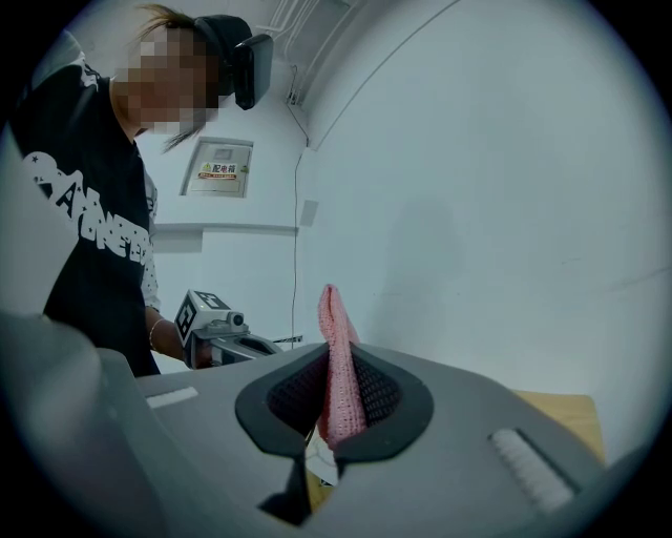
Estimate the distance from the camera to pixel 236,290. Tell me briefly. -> Somewhere near 0.917 meters.
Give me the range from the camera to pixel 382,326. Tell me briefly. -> Estimated at 0.596 meters.
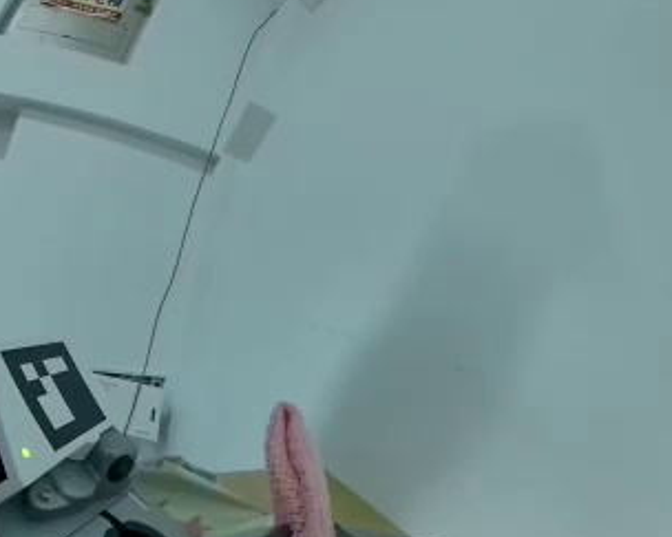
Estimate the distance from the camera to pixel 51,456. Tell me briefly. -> Somewhere near 0.095 meters.
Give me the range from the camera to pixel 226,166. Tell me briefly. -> Estimated at 1.157 meters.
